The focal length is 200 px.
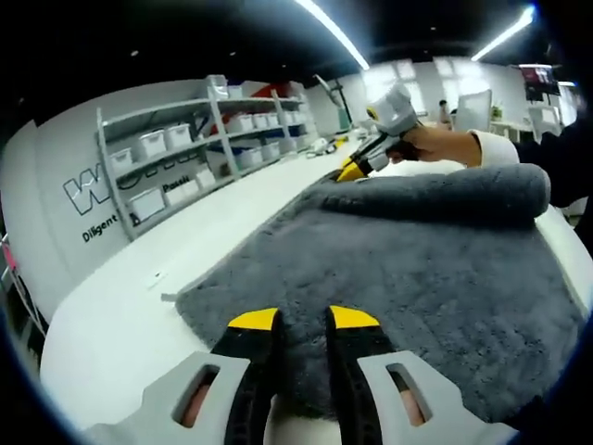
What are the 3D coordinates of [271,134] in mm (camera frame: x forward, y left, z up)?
(3911, 601, 1872)

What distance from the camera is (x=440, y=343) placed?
0.070m

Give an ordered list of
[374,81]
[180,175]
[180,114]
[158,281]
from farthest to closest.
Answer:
1. [374,81]
2. [180,175]
3. [180,114]
4. [158,281]

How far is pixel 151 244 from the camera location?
470mm

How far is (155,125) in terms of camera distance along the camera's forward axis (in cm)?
187.5

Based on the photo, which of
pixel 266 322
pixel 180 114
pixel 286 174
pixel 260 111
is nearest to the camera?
pixel 266 322

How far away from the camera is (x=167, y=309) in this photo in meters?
0.175

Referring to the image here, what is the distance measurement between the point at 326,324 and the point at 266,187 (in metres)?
0.564

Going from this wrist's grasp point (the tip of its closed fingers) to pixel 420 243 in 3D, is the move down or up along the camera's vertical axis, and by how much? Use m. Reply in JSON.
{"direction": "up", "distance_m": 0.031}

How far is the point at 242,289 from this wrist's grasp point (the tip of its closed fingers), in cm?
6.6

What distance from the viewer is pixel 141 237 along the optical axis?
64.0 centimetres

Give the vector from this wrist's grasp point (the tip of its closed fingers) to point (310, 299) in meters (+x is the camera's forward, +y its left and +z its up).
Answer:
(0.008, -0.010, -0.005)

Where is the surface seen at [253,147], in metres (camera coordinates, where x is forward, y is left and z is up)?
(3.651, 0.926, 1.478)

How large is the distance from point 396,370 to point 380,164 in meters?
0.291

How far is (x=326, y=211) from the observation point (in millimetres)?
276

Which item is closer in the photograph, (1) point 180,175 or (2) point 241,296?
(2) point 241,296

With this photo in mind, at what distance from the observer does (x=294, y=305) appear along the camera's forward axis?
131mm

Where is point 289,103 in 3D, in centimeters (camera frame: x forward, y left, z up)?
(385.4, 23.4, 266.9)

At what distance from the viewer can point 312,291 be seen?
140 mm

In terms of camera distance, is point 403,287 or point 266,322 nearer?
point 266,322

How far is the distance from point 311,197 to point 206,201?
668mm

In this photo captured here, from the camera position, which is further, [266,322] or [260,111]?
[260,111]

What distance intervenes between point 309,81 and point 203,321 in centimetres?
656.6

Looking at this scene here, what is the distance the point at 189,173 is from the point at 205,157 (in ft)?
1.178

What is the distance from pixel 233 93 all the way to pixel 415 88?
5.102m

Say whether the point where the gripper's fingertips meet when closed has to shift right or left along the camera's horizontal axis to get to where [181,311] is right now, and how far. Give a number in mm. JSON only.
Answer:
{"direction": "left", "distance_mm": 113}

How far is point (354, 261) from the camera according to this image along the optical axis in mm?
166
